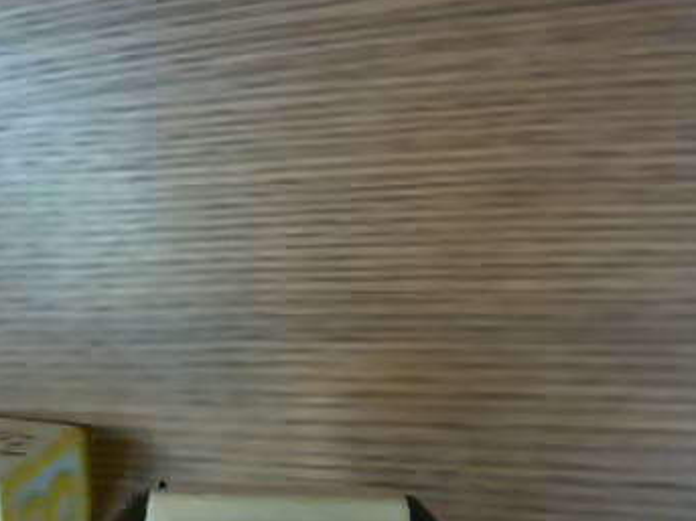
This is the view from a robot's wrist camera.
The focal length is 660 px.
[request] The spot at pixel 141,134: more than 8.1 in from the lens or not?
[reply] no
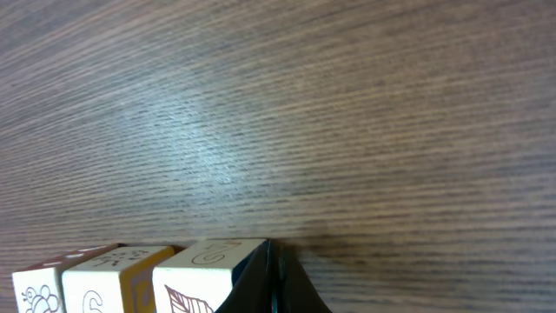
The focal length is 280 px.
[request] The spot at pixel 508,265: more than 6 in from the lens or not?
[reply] no
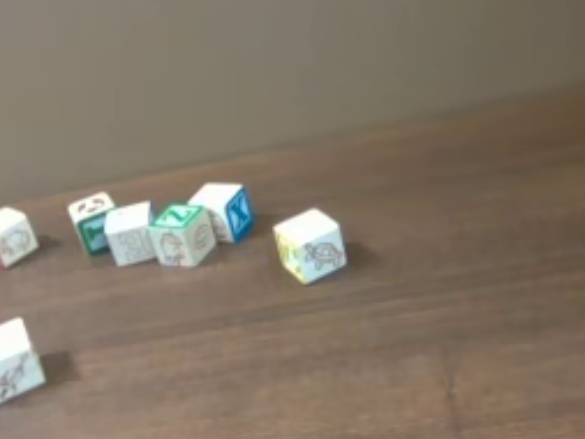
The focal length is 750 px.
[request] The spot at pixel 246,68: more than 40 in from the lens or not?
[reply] no
